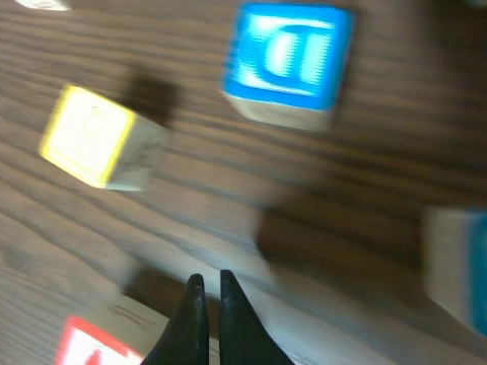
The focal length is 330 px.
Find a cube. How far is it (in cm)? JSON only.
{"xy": [293, 37], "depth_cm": 9.7}
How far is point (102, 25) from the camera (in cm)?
15.8
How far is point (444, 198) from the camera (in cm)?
10.7
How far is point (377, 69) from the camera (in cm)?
11.6
